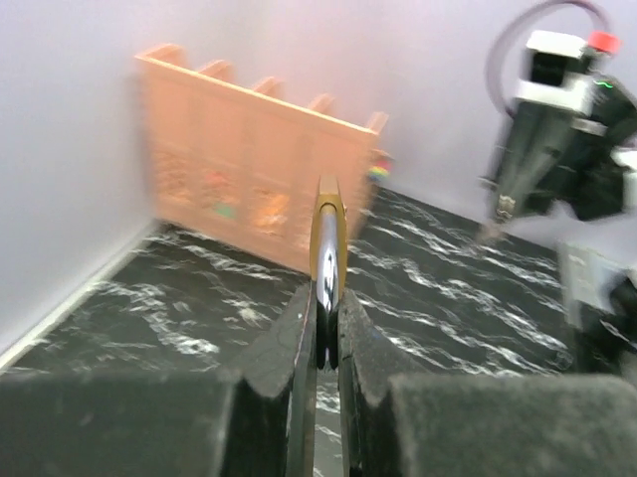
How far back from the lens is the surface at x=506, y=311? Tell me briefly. 71.2 cm from the camera.
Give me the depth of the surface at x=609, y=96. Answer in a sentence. It's 40.7 cm away.
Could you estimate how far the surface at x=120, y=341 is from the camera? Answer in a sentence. The depth is 56.5 cm.
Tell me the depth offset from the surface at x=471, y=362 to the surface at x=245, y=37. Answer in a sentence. I'd say 22.4 cm.
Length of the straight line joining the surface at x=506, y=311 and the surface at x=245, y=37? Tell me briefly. Looks like 70.5 cm.
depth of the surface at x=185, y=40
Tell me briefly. About 68.0 cm.
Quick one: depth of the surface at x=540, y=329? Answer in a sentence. I'd say 69.3 cm.
